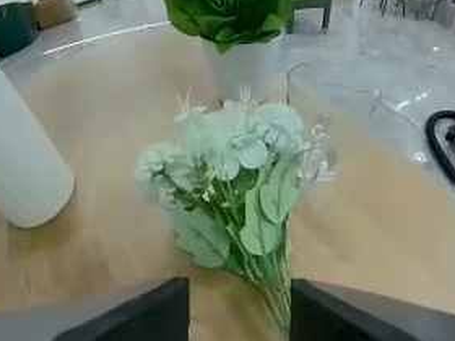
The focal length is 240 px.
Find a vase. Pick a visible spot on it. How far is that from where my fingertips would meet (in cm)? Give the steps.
Where the fingertips would meet: at (221, 275), depth ~ 10.7 cm
Vase: at (247, 64), depth ~ 28.4 cm
Forward = object depth - fingertip depth = 28.4 - 10.7 = 17.7 cm
Right of the fingertips ~ 2.0 cm
Down from the fingertips ~ -17.0 cm
Total distance = sqrt(forward**2 + right**2 + down**2) = sqrt(17.7**2 + 2.0**2 + (-17.0)**2) = 24.6 cm
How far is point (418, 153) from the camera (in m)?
0.895
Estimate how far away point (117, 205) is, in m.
0.234
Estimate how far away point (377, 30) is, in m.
2.039
